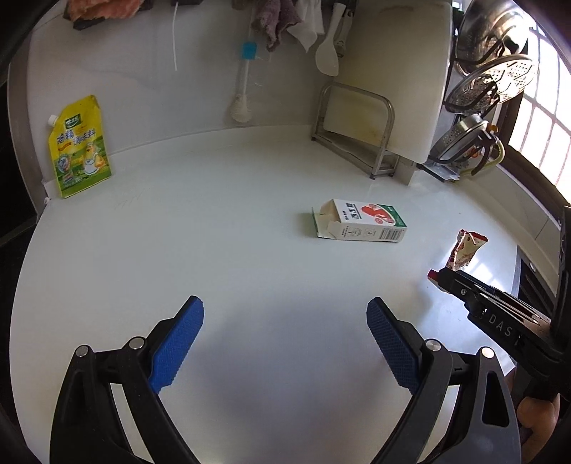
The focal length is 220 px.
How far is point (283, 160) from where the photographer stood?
0.41 meters

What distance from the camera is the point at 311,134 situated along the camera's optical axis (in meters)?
0.53

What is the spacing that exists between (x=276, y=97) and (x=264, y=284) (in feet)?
1.38

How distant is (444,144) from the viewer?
1.088 ft

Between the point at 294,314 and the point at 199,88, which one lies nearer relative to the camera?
the point at 294,314

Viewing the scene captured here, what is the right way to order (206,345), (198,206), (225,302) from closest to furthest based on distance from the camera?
1. (206,345)
2. (225,302)
3. (198,206)

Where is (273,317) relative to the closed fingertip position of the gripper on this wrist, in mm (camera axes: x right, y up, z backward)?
(-10, -34, -51)

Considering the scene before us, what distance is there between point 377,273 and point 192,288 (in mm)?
197

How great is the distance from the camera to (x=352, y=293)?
0.685 ft

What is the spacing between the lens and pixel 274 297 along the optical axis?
19.6 centimetres

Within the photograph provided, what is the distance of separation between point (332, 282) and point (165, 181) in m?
0.30

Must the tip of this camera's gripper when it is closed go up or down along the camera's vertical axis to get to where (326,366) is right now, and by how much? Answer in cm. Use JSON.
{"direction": "down", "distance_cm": 6.8}

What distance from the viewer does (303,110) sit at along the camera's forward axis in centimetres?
47.5

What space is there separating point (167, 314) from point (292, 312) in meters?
0.11

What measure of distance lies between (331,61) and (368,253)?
1.367ft

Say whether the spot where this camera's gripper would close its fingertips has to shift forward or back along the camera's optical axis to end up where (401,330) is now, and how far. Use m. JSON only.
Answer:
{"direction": "back", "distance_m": 0.052}

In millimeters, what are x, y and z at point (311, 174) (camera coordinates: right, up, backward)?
(46, 116, -383)

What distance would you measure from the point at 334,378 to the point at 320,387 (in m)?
0.01

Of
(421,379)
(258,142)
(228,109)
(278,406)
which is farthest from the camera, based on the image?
(258,142)

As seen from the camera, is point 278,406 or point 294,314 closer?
point 278,406

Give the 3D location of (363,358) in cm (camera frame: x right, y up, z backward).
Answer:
(6.8, -10.3, -16.0)

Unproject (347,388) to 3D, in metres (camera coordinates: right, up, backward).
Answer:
(0.049, -0.120, -0.139)

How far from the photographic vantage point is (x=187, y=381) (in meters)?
0.13

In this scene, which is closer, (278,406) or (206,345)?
(278,406)

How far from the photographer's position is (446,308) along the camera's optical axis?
20.2 centimetres

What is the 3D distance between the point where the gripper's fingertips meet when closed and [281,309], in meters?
0.06

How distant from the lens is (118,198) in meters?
0.27
